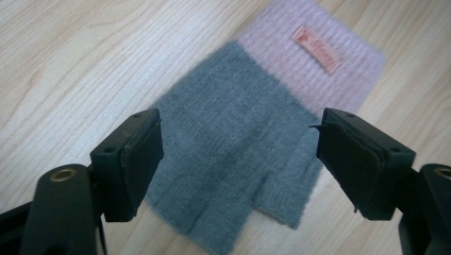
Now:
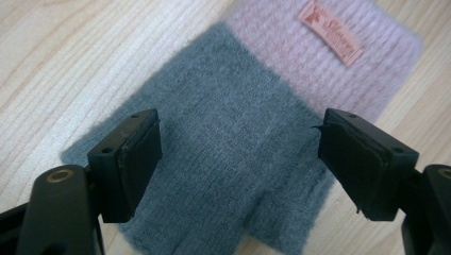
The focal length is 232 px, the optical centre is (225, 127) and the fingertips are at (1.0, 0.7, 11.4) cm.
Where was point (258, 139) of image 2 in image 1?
[263, 129]
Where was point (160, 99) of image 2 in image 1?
[186, 98]
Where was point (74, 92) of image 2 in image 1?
[112, 95]
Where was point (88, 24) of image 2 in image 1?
[124, 41]
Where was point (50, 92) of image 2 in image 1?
[92, 94]
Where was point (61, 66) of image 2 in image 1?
[101, 73]
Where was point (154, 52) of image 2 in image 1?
[177, 64]
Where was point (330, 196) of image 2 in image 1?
[321, 177]
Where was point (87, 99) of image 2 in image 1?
[122, 100]
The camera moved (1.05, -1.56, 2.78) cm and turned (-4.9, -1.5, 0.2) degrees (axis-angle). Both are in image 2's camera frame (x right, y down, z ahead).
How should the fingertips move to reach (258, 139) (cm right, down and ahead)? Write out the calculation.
In image 1: (263, 129)
Lens distortion: small
Corrected for the turn = (263, 129) rotated by (4.9, 1.5, -0.2) degrees = (269, 109)
Parallax in y = 109 - 139 = -30 px
Pixels from centre = 109 - 127 = -18 px
Depth = (focal length · move down - pixels from centre · move ahead) / parallax = (232 · (-1.56) - (-18) · 2.78) / (-30) = (-361.92 - (-50.04)) / (-30) = -311.88 / (-30) = 10.4 cm
Right of the camera = (x - centre x) · depth / focal length = (258 - 225) · 10.4 / 232 = 1.5 cm
Down from the camera = (y - centre y) · depth / focal length = (139 - 127) · 10.4 / 232 = 0.5 cm
Offset = (right, down, depth) - fingertips = (1.5, 0.5, 10.4) - (1.0, 0.7, 11.4) = (0.5, -0.2, -1.0) cm
Between the fingers? yes
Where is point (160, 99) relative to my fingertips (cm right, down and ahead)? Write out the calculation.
In image 1: (186, 98)
Lens distortion: small
Corrected for the turn = (186, 98) rotated by (4.9, 1.5, -0.2) degrees = (192, 78)
Parallax in x = 192 - 160 = 32 px
Pixels from centre = 192 - 225 = -33 px
Depth = (focal length · move right - pixels from centre · move ahead) / parallax = (232 · 1.05 - (-33) · 2.78) / 32 = (243.6 - (-91.74)) / 32 = 335.34 / 32 = 10.5 cm
Right of the camera = (x - centre x) · depth / focal length = (160 - 225) · 10.5 / 232 = -2.9 cm
Down from the camera = (y - centre y) · depth / focal length = (99 - 127) · 10.5 / 232 = -1.3 cm
Offset = (right, down, depth) - fingertips = (-2.9, -1.3, 10.5) - (1.0, 0.7, 11.4) = (-3.9, -2.0, -0.9) cm
Between the fingers? no
